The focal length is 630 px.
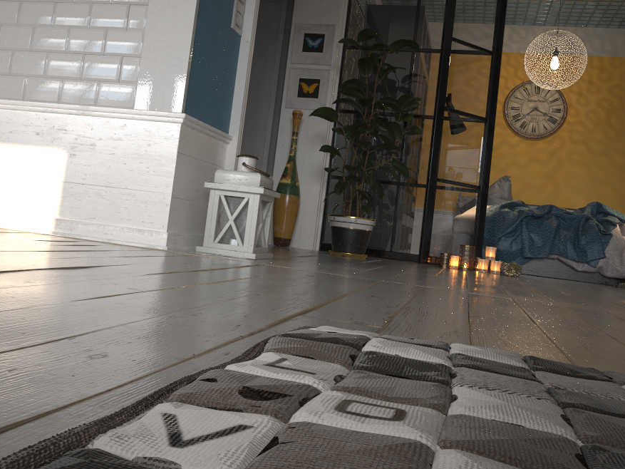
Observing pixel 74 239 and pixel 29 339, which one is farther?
pixel 74 239

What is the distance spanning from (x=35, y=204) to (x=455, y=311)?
2.10m

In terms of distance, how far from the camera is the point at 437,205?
190 inches

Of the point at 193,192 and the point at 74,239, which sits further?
the point at 193,192

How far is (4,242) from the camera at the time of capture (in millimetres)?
2075

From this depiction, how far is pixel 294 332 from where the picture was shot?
2.68 ft

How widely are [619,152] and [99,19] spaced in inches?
253

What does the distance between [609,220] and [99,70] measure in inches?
176

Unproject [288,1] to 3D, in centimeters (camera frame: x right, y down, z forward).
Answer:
(-22, -213, 564)

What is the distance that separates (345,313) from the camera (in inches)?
51.3

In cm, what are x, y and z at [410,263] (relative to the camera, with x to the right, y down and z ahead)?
(76, 22, 489)

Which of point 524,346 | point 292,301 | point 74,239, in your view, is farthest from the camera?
point 74,239

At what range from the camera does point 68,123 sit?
9.36ft

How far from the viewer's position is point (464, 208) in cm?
499

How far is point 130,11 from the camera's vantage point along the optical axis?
9.09 feet

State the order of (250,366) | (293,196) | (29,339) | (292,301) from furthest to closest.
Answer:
(293,196) → (292,301) → (29,339) → (250,366)

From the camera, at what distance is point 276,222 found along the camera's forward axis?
16.6 ft

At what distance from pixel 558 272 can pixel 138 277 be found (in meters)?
4.68

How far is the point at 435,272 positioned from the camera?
3.76m

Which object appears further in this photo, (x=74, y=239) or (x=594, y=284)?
(x=594, y=284)

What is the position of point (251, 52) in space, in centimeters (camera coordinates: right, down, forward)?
(-33, -99, 336)

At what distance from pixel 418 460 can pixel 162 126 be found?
2.54 m

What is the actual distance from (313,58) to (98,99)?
2.84 m
